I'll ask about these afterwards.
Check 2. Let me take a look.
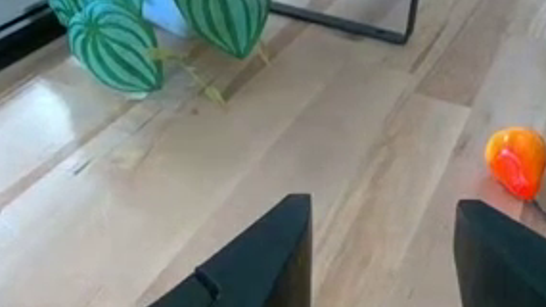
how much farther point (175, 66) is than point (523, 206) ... 10 centimetres.
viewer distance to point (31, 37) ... 42 centimetres.
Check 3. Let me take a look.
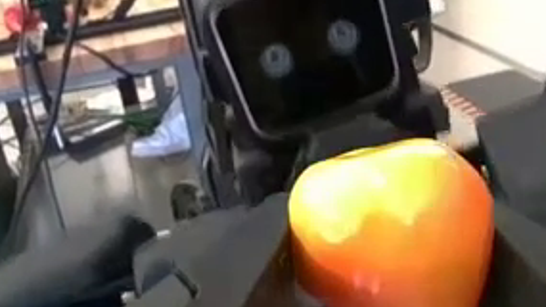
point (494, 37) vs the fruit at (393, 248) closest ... The fruit at (393, 248).
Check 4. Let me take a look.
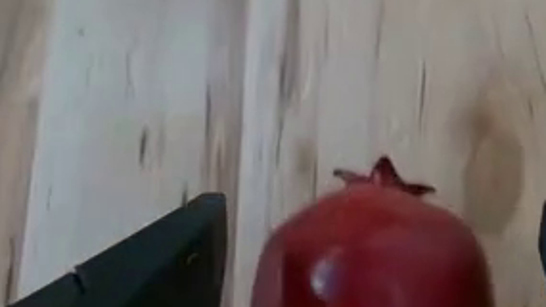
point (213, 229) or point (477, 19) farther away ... Point (477, 19).
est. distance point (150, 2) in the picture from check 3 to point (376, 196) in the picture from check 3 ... 168 centimetres.
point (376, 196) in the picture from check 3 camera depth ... 9 centimetres.
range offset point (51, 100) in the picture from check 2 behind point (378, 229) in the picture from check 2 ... 8 centimetres.
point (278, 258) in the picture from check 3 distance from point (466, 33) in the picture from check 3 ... 392 centimetres.
